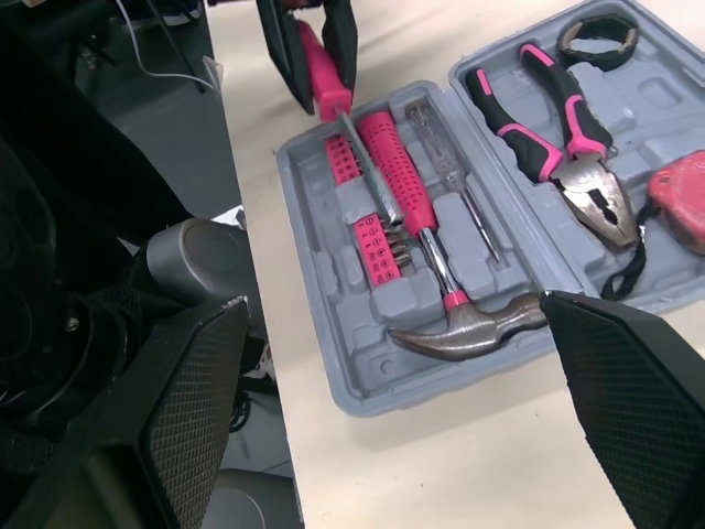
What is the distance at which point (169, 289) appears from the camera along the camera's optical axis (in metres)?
0.384

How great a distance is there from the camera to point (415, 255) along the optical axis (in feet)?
0.790

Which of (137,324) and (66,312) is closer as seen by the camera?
(66,312)

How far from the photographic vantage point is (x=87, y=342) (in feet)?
0.858

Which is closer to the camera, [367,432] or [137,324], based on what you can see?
[367,432]

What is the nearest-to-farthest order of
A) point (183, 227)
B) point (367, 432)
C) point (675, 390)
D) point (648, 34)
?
1. point (675, 390)
2. point (367, 432)
3. point (648, 34)
4. point (183, 227)

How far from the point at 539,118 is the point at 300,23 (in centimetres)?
16.0

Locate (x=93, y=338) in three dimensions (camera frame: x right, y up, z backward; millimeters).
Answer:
(-162, -46, -264)

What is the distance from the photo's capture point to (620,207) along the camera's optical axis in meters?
0.209

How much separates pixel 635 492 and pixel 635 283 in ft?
0.514

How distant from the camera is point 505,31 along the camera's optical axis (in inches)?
12.32

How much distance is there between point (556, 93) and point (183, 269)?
318 millimetres

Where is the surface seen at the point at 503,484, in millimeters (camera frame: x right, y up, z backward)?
(63, -92, -179)

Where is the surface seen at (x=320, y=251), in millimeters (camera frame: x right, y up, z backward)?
(-21, 8, -260)

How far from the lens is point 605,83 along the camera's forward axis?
9.64 inches

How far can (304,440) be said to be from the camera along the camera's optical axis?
213 mm

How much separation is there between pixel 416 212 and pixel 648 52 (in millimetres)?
165

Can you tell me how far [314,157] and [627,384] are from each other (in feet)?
0.852

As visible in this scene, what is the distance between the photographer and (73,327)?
0.255m

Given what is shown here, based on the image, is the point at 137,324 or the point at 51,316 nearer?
the point at 51,316

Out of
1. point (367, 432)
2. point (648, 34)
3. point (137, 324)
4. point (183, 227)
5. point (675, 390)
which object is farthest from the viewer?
point (183, 227)

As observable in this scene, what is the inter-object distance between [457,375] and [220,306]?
0.457 feet

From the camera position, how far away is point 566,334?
0.303 feet
